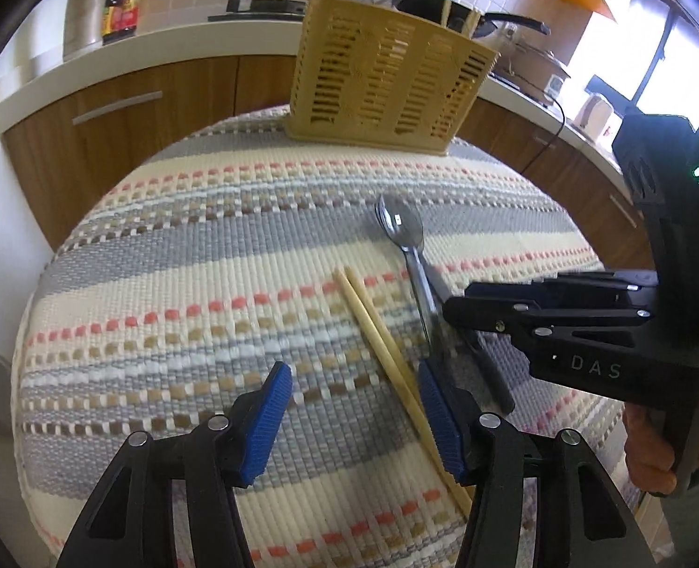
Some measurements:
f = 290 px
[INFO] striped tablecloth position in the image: x=193, y=266
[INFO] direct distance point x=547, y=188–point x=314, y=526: 1156 mm
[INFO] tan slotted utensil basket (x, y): x=384, y=80
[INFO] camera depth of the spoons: 193 mm
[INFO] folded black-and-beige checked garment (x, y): No folded black-and-beige checked garment in this image
